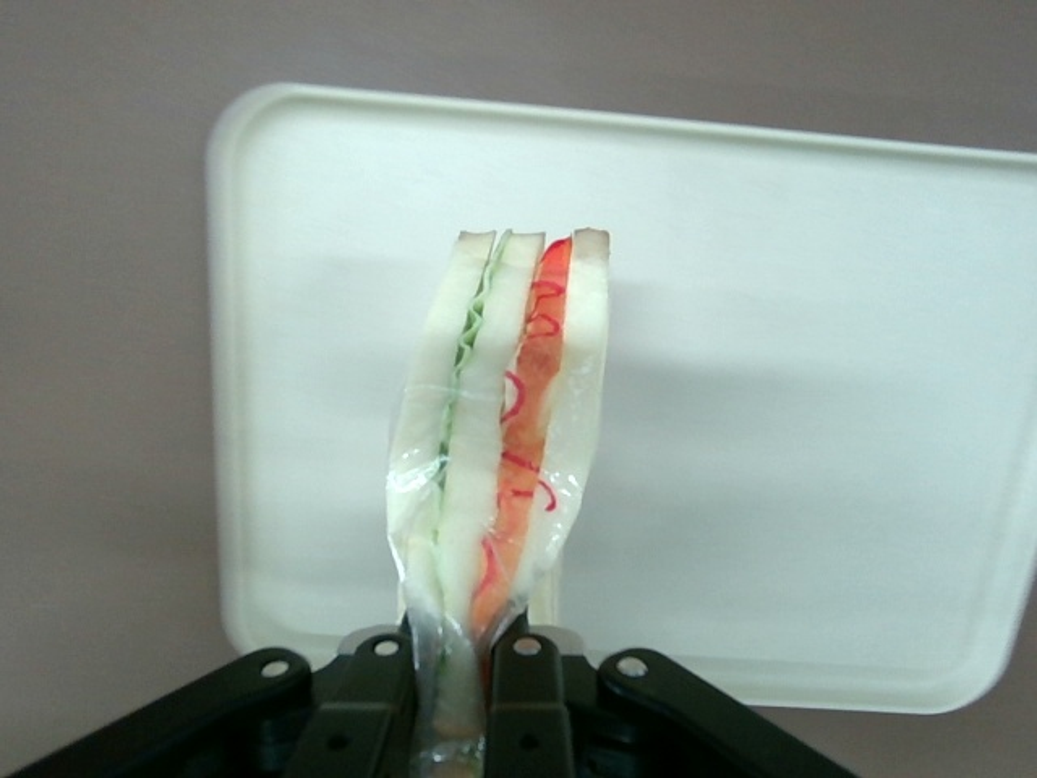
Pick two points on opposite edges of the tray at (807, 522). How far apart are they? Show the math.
True size ≈ 24.8 cm
Opposite edges: (594, 652), (644, 118)
Apparent size = √((644 - 594)² + (652 - 118)²) = 536 px
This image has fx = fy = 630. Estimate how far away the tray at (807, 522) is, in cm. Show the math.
Depth = focal length × true size / apparent size = 630 × 24.8 / 536 = 29.1 cm
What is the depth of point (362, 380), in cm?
27.8
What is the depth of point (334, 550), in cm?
29.8
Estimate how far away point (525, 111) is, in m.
0.252
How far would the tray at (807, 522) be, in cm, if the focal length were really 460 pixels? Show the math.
Depth = focal length × true size / apparent size = 460 × 24.8 / 536 = 21.3 cm
